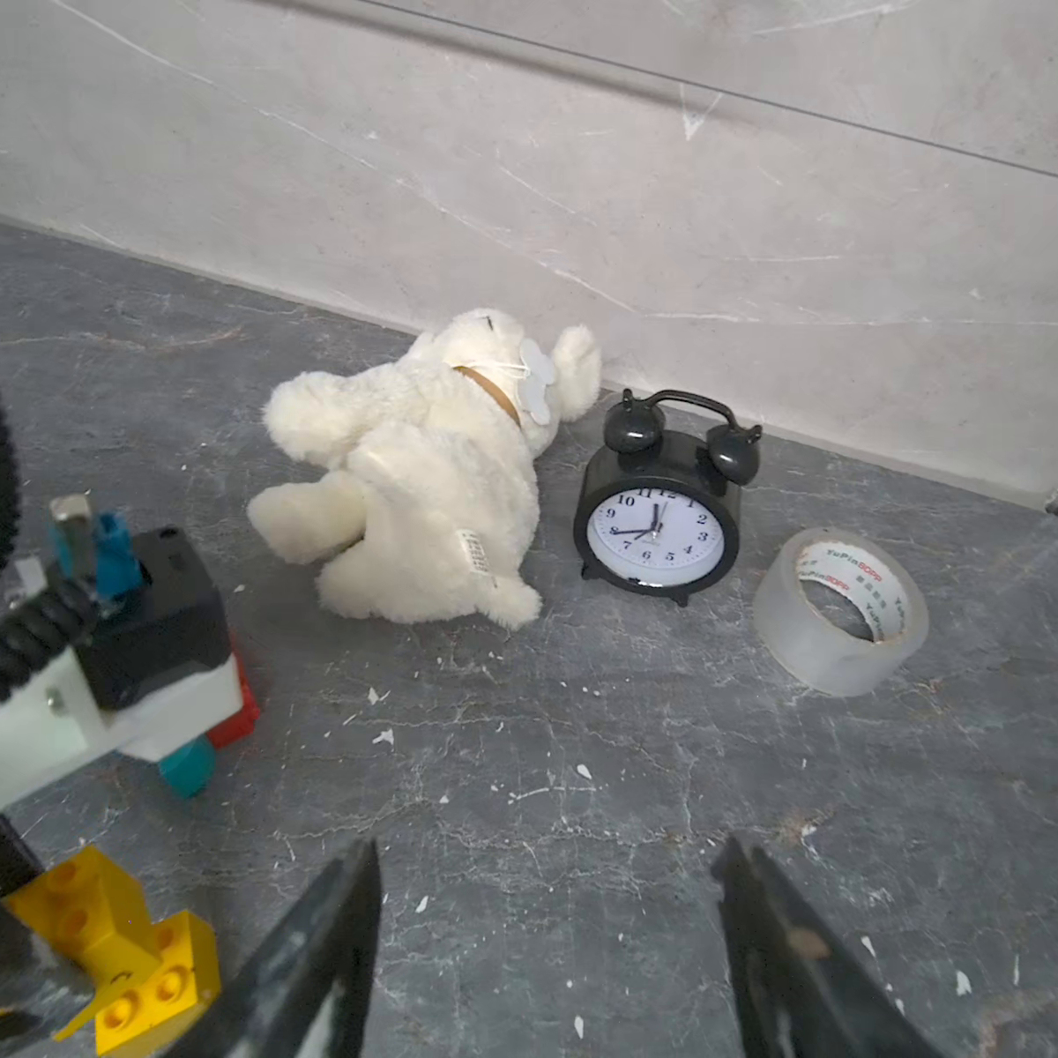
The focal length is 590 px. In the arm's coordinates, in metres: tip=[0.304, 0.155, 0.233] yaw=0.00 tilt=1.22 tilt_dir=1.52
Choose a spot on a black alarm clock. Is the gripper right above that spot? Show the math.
Black alarm clock: at (658, 512)
Where the gripper would land: (485, 1029)
Error right in the image ≈ 0.075 m
Error up in the image ≈ 0.219 m
Image right, in the arm's axes = (cos(yaw), sin(yaw)) = (cos(0.00), sin(0.00)) = (1.000, 0.000)
Image up, in the arm's axes = (-sin(yaw), cos(yaw)) = (0.000, 1.000)
Move = error right × image right + error up × image up = 0.075 × (1.000, 0.000) + 0.219 × (0.000, 1.000) = (0.075, 0.219) m
Goal = tip + move = (0.304, 0.155) + (0.075, 0.219) = (0.379, 0.374) m
Distance to move = √(0.075² + 0.219²) = 0.231 m
Lined up (within 0.02 m)? 0.231 ≥ 0.02, so no
